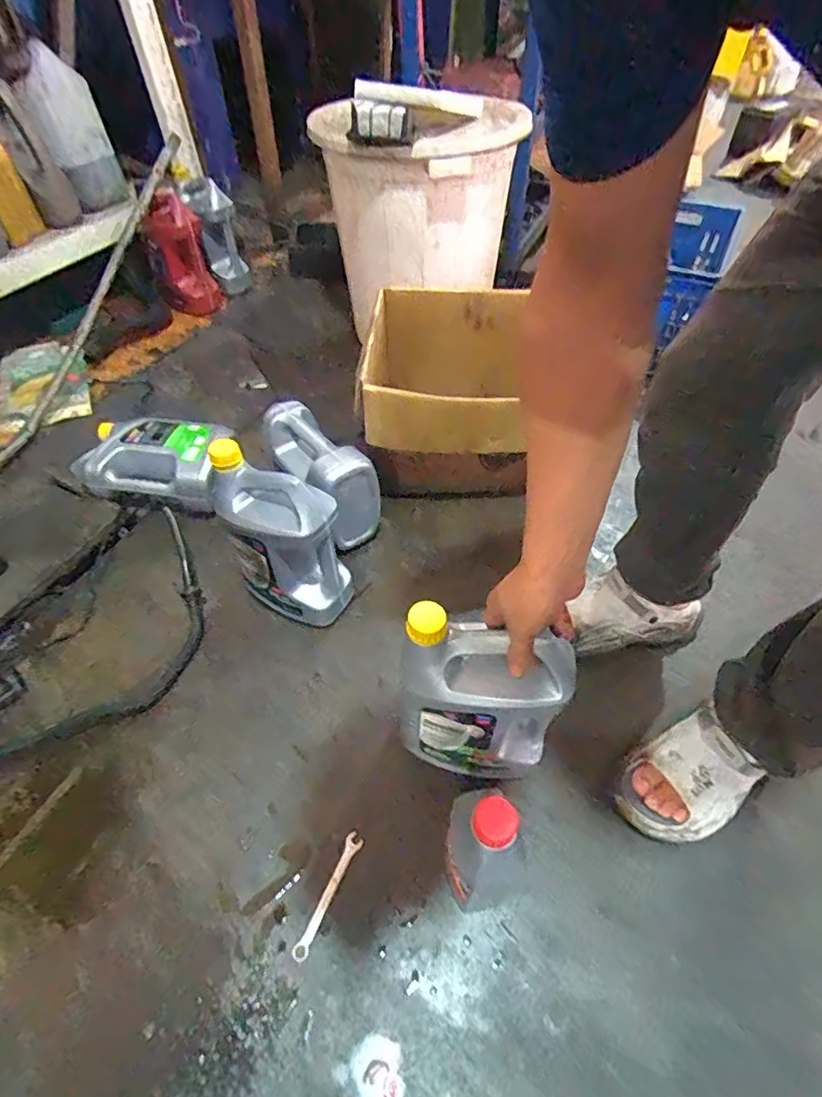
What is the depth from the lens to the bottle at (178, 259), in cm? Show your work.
Edge pixels: (162, 186), (206, 317)
True size parallel to the image plane ≈ 37.7 cm
Size in the image = √((206 − 162)² + (317 − 186)²) = 138 px
Focal length ≈ 530 px
Depth = focal length × true size / size in the image = 530 × 37.7 / 138 = 144.8 cm
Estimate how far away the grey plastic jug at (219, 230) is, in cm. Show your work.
Edge pixels: (198, 178), (244, 293)
True size parallel to the image plane ≈ 34.3 cm
Size in the image = √((244 − 198)² + (293 − 178)²) = 124 px
Depth = focal length × true size / size in the image = 530 × 34.3 / 124 = 146.6 cm
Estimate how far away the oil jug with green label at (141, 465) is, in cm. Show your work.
Edge pixels: (70, 468), (211, 489)
True size parallel to the image plane ≈ 29.5 cm
Size in the image = √((211 − 70)² + (489 − 468)²) = 143 px
Depth = focal length × true size / size in the image = 530 × 29.5 / 143 = 109.3 cm
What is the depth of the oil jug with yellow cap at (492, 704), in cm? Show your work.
Edge pixels: (478, 613), (478, 778)
True size parallel to the image plane ≈ 20.6 cm
Size in the image = 778 − 613 = 165 px
Depth = focal length × true size / size in the image = 530 × 20.6 / 165 = 66.2 cm
